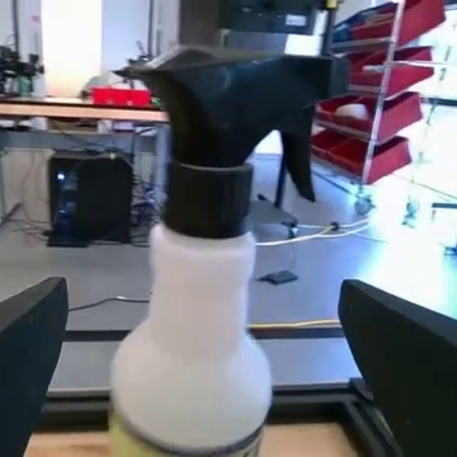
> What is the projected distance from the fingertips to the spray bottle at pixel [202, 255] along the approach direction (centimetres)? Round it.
About 5cm.
